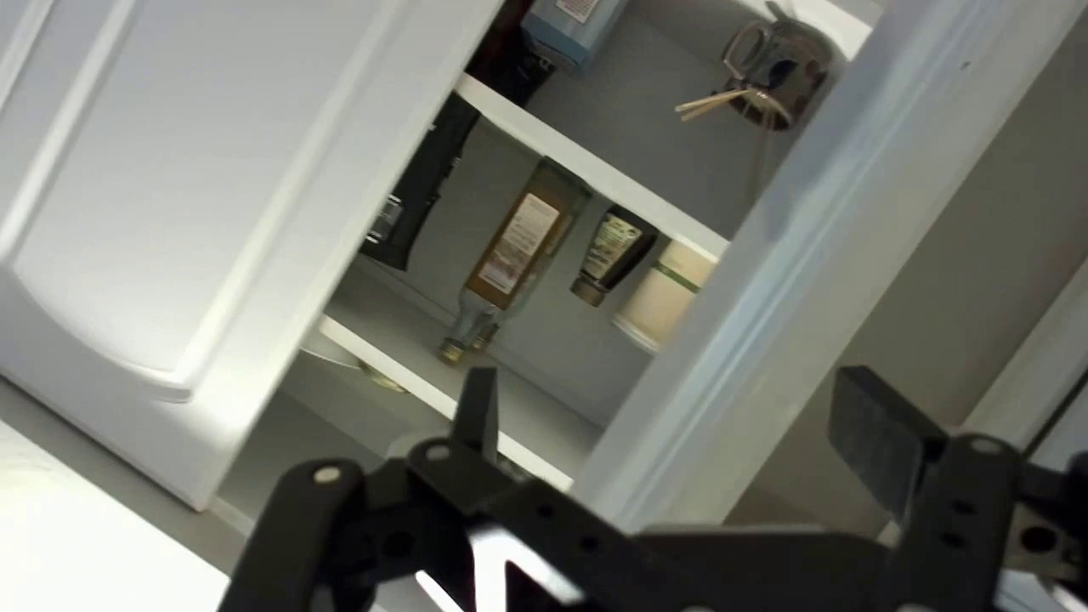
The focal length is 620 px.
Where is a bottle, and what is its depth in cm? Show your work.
Pixel: (625, 236)
Edge pixels: (589, 244), (630, 271)
Size in the image = √((630 − 589)² + (271 − 244)²) = 49 px
Actual size ≈ 6.2 cm
Depth = focal length × actual size ÷ size in the image = 620 × 6.2 ÷ 49 = 78.4 cm
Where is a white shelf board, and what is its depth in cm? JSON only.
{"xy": [500, 111], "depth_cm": 68.4}
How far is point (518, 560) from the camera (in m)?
0.089
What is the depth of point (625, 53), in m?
0.869
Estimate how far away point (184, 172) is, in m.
0.545
